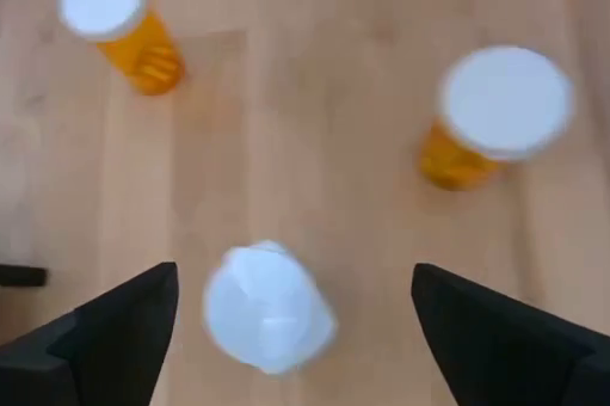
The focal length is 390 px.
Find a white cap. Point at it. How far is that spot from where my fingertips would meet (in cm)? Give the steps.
Where the fingertips would meet: at (298, 286), depth ≈ 11.0 cm
White cap: at (267, 307), depth ≈ 12.8 cm
Ahead = object depth - fingertip depth = 12.8 - 11.0 = 1.8 cm
Right of the fingertips ≈ -0.8 cm
Down from the fingertips ≈ 1.0 cm
Straight-line distance = √(ahead² + right² + down²) = √(1.8² + (-0.8)² + 1.0²) = 2.2 cm
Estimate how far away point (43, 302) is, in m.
0.234
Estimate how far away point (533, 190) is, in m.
0.198
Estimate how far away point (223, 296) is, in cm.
13.1
